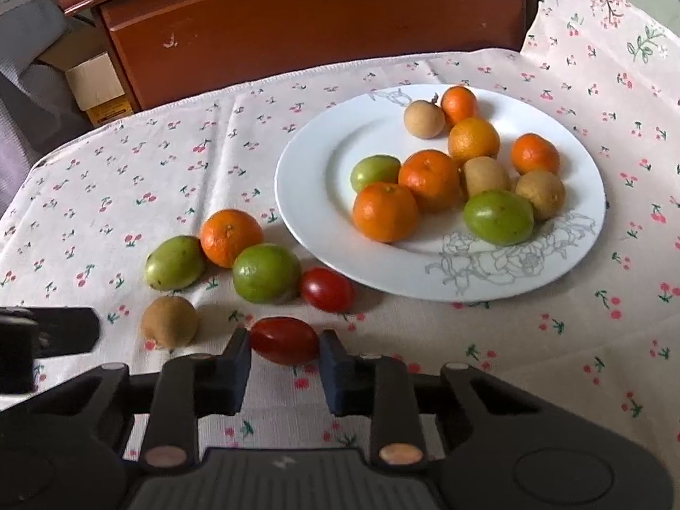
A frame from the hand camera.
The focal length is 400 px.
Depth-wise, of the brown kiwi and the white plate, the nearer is the brown kiwi.
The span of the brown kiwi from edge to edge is 3 cm.
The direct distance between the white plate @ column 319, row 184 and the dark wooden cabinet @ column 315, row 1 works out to 21 cm.
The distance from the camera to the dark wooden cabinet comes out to 32 cm.
